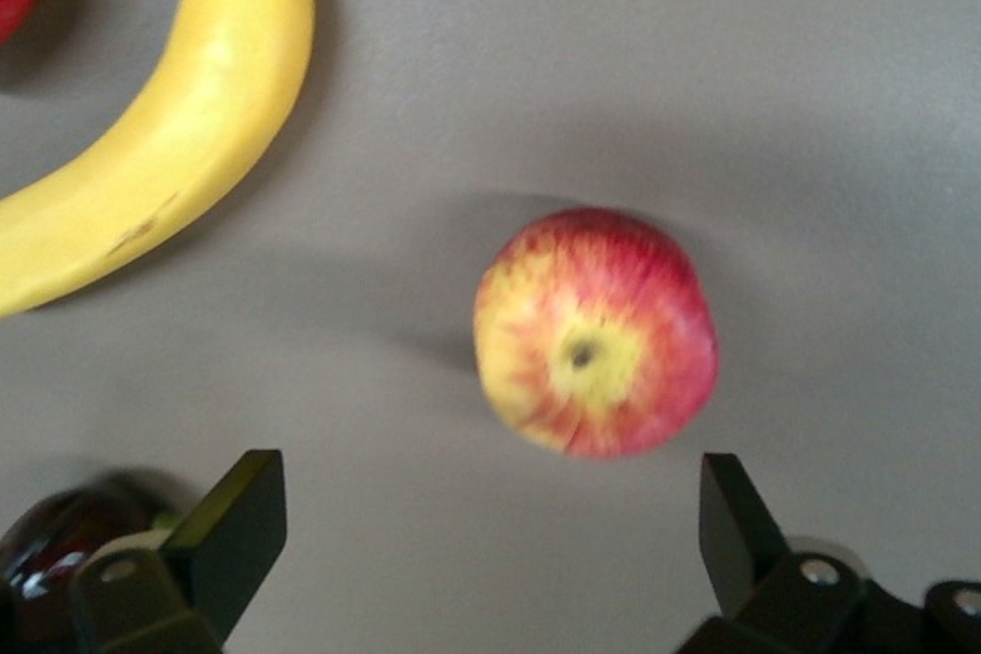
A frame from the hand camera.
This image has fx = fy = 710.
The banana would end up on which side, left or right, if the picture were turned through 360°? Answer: left
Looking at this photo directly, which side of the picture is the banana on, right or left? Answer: left
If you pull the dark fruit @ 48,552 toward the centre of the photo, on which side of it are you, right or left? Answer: right
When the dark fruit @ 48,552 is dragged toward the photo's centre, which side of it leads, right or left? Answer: right
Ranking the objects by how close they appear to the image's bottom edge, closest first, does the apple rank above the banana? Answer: yes
